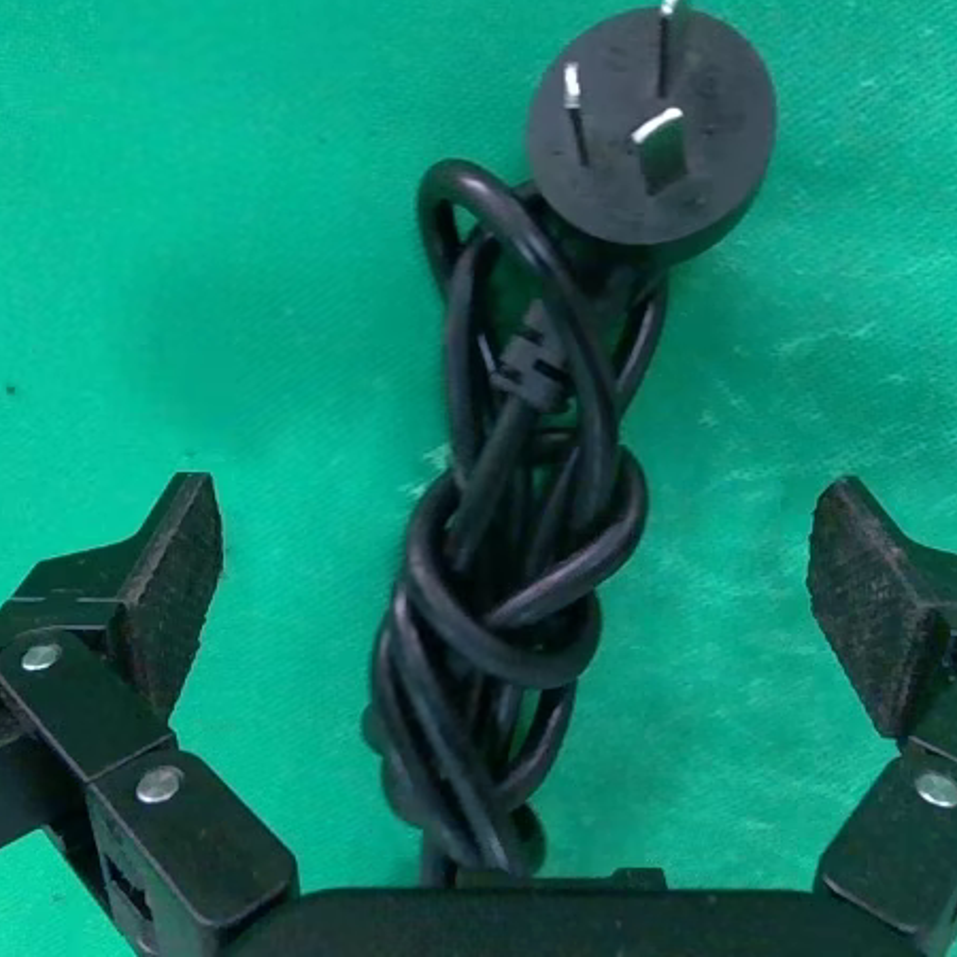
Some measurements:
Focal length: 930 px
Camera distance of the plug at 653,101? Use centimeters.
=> Around 13.6 cm.
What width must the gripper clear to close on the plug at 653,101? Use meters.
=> Around 0.037 m.
